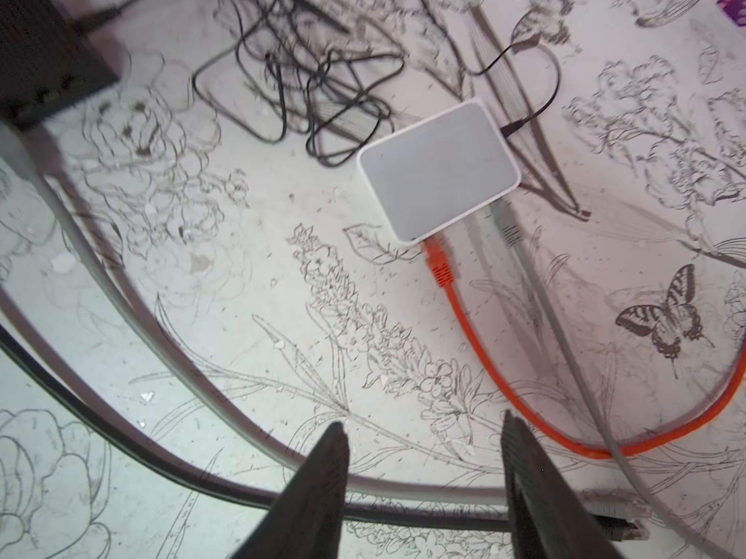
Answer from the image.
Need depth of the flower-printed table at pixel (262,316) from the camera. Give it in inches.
Looks like 8.6 in.
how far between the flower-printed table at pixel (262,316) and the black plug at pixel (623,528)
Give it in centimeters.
Best guess: 27.4 cm.
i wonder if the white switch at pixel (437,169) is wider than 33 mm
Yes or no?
Yes
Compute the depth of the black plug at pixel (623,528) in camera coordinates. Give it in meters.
I'd estimate 0.234 m.
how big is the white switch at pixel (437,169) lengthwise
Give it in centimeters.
It measures roughly 10.4 cm.
